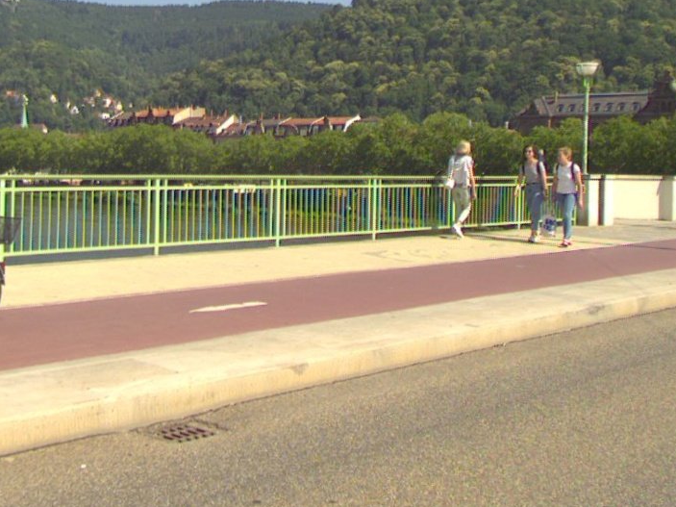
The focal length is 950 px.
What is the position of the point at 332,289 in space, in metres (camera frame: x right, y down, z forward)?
(-0.09, 0.36, 10.21)

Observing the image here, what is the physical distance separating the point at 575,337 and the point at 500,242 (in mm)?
7337

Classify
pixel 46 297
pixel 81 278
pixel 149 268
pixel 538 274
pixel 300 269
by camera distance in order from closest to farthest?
pixel 46 297
pixel 81 278
pixel 149 268
pixel 300 269
pixel 538 274

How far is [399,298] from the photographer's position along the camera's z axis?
32.1ft

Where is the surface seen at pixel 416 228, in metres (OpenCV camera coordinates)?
(1.32, -0.45, 17.42)

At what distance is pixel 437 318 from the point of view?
8.77 metres

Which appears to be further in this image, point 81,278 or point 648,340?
point 81,278

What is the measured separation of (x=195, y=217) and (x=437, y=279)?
3.57 metres

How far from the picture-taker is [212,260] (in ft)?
40.0

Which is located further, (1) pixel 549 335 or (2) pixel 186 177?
(2) pixel 186 177

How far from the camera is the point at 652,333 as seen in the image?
9831mm

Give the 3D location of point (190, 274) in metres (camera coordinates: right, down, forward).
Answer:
(-1.67, 0.24, 10.77)

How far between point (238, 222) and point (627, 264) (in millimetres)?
5306

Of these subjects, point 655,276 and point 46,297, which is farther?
point 655,276

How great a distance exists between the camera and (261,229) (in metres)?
14.3

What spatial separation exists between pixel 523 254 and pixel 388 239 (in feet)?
7.67

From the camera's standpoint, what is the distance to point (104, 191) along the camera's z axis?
11.9 meters

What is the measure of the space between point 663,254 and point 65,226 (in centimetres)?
946

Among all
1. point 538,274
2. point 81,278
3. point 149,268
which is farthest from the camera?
point 538,274

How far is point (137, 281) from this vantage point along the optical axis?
10.1m

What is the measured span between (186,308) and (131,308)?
0.50 m

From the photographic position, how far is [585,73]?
73.1 feet

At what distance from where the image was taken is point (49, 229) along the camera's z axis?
1117cm
